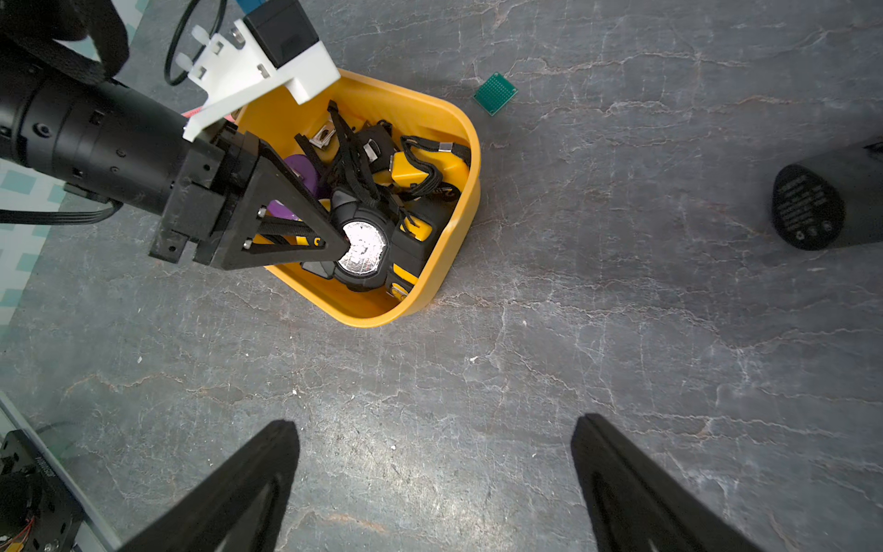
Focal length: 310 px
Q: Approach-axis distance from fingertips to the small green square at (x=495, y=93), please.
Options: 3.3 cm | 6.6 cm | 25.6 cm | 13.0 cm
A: 25.6 cm
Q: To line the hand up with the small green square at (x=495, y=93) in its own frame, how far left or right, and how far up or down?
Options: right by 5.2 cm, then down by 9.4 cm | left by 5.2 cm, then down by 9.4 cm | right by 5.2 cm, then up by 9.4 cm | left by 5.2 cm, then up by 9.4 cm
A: right by 5.2 cm, then up by 9.4 cm
